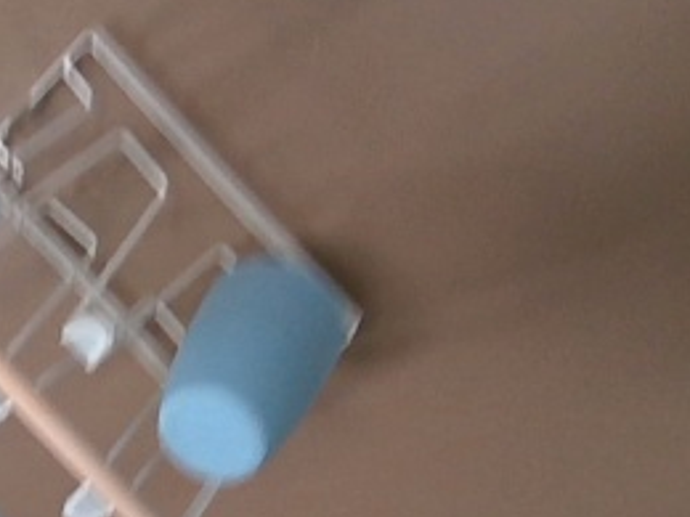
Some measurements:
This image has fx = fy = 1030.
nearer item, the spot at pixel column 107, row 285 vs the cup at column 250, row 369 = the cup at column 250, row 369
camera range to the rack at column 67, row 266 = 60.9 cm
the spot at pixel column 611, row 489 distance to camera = 58.9 cm
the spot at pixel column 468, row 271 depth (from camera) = 55.5 cm
